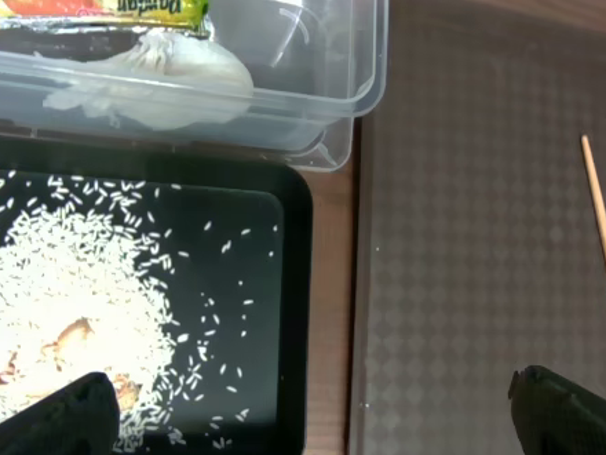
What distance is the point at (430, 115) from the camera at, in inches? ~13.7 inches
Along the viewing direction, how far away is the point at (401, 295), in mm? ~321 millimeters
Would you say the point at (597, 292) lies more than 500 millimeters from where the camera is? no
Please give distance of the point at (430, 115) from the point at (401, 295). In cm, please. ~14.2 centimeters
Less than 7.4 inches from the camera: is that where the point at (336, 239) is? no
